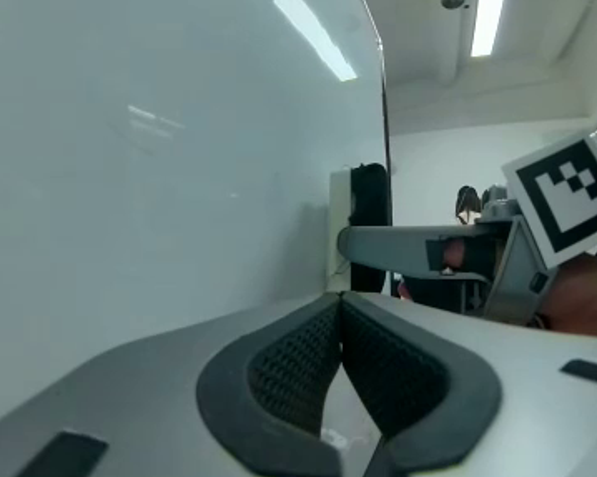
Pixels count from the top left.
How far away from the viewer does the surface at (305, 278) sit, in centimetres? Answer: About 19.8 centimetres.
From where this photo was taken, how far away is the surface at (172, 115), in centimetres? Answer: That's 9.6 centimetres.
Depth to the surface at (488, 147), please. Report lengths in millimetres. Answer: Its depth is about 2665 millimetres.
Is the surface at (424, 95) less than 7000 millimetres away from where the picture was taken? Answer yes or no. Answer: yes
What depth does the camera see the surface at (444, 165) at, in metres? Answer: Somewhere near 3.002 metres.
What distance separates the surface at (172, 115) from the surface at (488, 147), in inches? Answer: 151.6 inches
